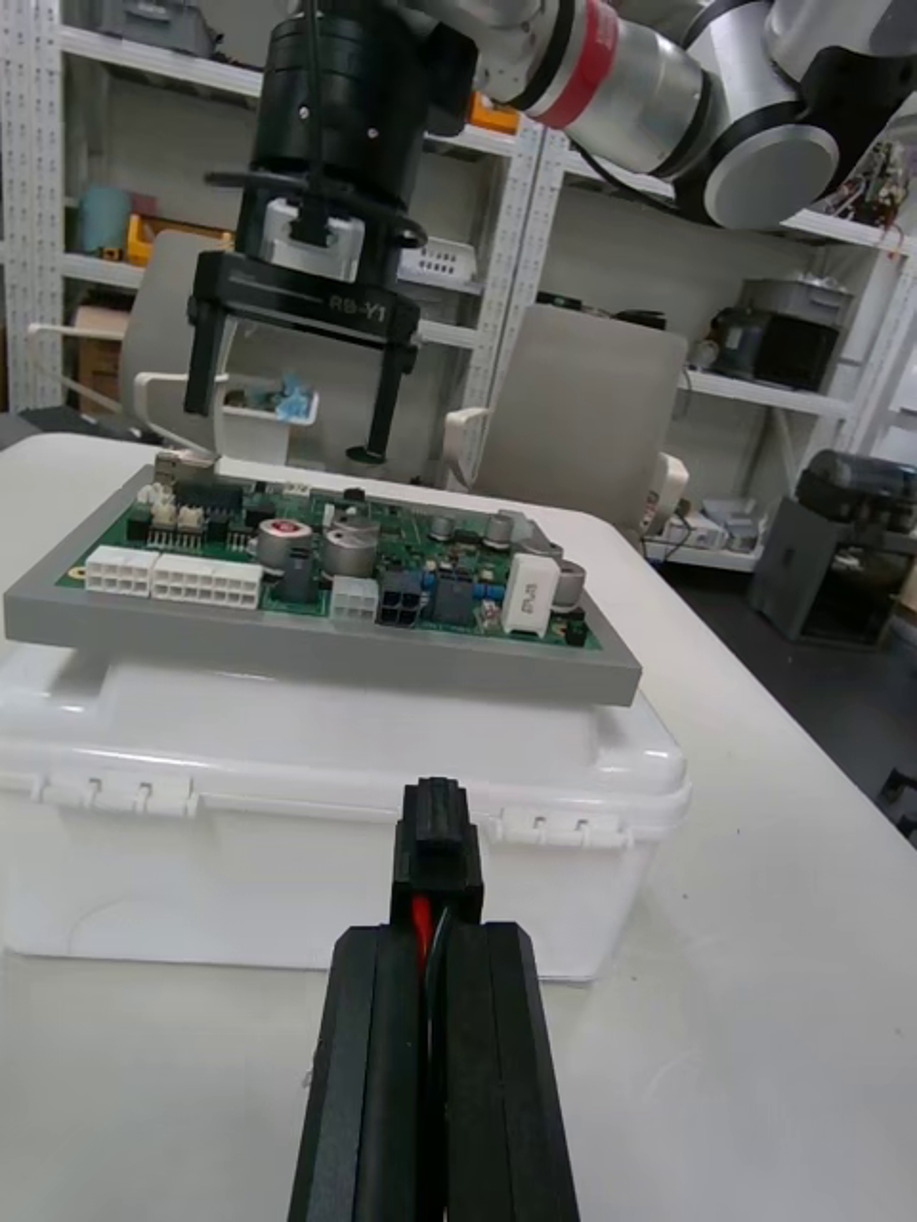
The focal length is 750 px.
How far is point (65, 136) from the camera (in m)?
2.386
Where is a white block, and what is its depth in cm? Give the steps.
Position in the image: (530, 592)
Opposite edges: (523, 630), (538, 555)
Span in the image = sqrt((538 - 523)**2 + (630 - 555)**2) = 76 px
Real span ~ 2.6 cm
Distance = focal length * real span / span in the image = 750 * 2.6 / 76 = 25.7 cm
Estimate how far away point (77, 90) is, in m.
2.396
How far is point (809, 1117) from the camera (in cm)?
27.3
